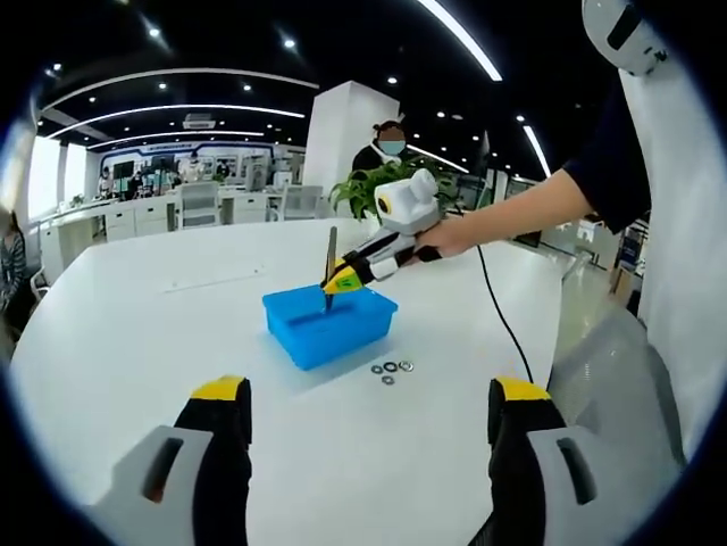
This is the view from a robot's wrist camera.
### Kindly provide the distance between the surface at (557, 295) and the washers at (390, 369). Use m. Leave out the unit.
0.726

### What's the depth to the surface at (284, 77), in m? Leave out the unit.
2.774

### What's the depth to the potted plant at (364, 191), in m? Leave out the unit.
0.741

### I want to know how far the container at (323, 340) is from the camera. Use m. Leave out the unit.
0.267

